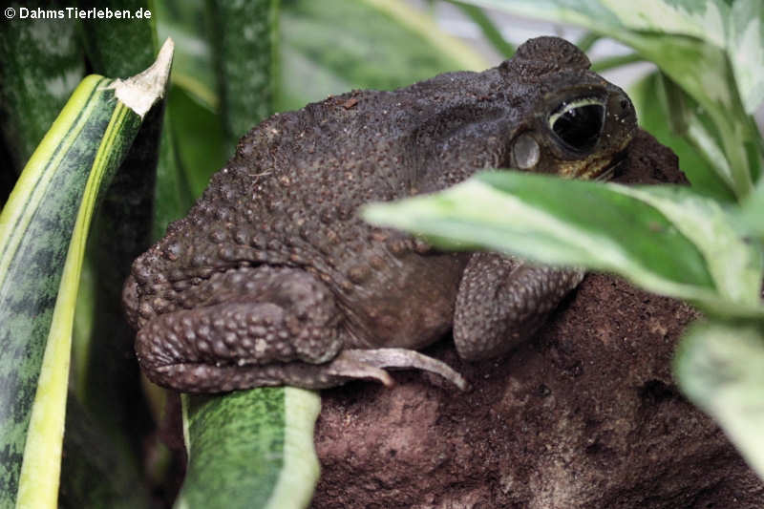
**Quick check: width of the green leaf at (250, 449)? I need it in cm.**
2.8 cm

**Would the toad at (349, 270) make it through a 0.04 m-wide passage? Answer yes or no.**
No

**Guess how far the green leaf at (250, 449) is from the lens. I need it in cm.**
24.3 cm

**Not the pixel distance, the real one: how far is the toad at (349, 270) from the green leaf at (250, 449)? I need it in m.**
0.054 m

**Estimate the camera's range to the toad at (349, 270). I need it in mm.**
277 mm

